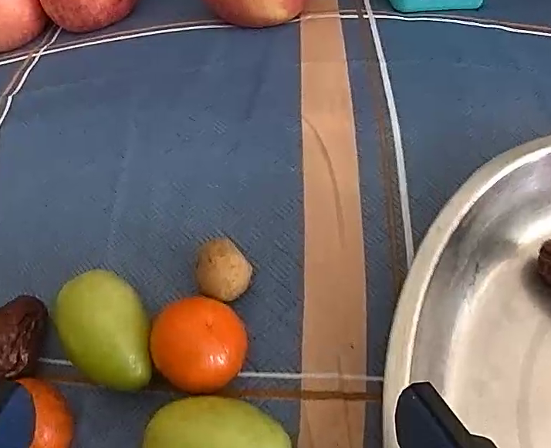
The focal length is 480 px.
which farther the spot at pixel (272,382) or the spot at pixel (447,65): The spot at pixel (447,65).
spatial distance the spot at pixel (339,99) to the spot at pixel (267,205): 7.3 cm.
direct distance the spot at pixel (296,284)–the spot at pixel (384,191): 5.9 cm.
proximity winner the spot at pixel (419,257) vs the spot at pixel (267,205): The spot at pixel (419,257).
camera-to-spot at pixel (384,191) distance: 21.0 cm.
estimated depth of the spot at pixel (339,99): 24.0 cm.
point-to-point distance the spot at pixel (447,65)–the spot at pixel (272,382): 19.6 cm.
